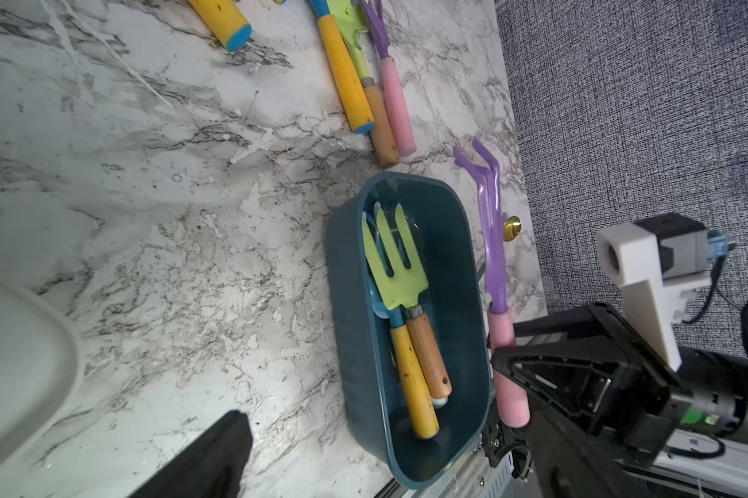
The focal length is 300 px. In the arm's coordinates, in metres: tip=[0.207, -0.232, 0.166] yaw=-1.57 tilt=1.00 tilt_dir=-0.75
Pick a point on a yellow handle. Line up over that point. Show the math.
Yellow handle: at (347, 83)
Where the gripper would land: (385, 423)
Error right in the picture ≈ 0.086 m (measured in the arm's xy plane; from this camera angle, the point appears left of the landing spot)
Error up in the picture ≈ 0.242 m
Picture right, in the arm's axes = (cos(yaw), sin(yaw)) = (cos(-1.57), sin(-1.57)) = (0.001, -1.000)
Picture up, in the arm's axes = (-sin(yaw), cos(yaw)) = (1.000, 0.001)
Move = error right × picture right + error up × picture up = 0.086 × (0.001, -1.000) + 0.242 × (1.000, 0.001) = (0.242, -0.086) m
Target = tip + move = (0.207, -0.232) + (0.242, -0.086) = (0.449, -0.318) m
Distance to move = √(0.242² + (-0.086)²) = 0.257 m
Lined up to begin with (within 0.02 m)? 0.257 ≥ 0.02, so no
